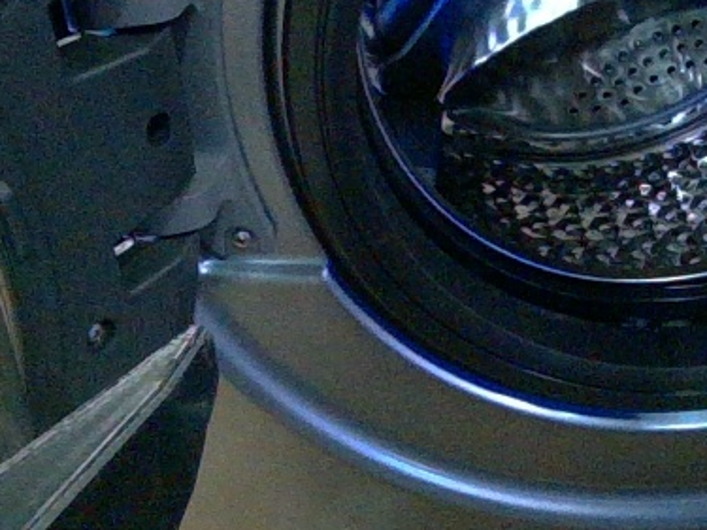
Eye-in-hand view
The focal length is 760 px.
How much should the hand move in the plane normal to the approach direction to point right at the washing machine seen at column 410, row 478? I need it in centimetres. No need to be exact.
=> 3 centimetres left; 27 centimetres down
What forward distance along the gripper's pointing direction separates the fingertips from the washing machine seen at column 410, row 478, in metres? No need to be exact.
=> about 0.21 metres
